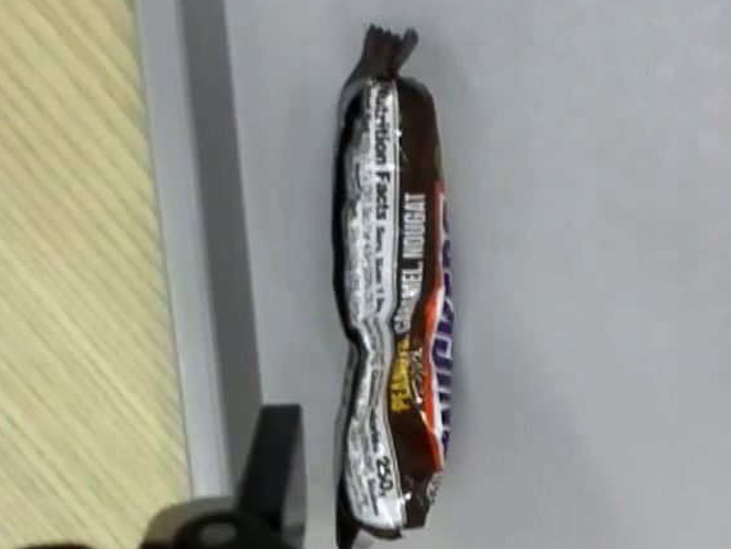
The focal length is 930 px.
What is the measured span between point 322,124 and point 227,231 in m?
0.038

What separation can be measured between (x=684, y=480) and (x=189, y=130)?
0.564 ft

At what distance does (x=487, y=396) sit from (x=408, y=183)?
0.074 meters

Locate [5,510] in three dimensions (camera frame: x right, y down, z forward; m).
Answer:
(-0.107, 0.070, 0.274)

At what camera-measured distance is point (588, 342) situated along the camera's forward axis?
0.262m

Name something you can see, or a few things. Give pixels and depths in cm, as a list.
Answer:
- candy bar (391, 304): 23.3 cm
- grey tray (729, 164): 25.3 cm

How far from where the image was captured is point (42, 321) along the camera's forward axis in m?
0.263

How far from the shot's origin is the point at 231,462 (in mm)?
255

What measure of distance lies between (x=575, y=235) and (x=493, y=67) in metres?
0.051

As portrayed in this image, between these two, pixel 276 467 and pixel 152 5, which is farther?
pixel 152 5

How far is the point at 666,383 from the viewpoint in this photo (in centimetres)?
26.4

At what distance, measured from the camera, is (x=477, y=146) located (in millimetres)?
252

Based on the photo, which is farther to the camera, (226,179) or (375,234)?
(226,179)

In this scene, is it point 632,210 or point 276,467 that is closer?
point 276,467

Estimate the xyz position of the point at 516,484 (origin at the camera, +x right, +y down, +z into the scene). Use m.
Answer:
(0.044, 0.062, 0.271)

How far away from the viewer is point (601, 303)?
0.260 metres

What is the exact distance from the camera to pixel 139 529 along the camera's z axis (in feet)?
0.905

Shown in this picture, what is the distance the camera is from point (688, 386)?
26.5 centimetres
